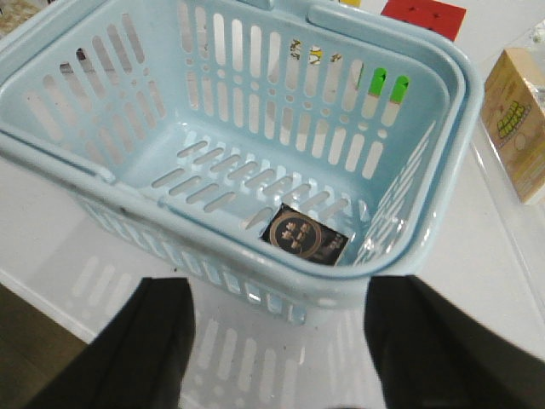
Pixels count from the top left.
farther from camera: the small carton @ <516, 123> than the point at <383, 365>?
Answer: yep
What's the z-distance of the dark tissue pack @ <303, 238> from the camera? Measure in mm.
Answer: 392 millimetres
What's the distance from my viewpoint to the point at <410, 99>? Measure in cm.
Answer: 33.8 centimetres
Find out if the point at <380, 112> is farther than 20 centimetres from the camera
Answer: yep
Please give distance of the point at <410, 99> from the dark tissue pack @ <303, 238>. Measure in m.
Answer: 0.152 metres
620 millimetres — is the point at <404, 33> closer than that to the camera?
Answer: yep
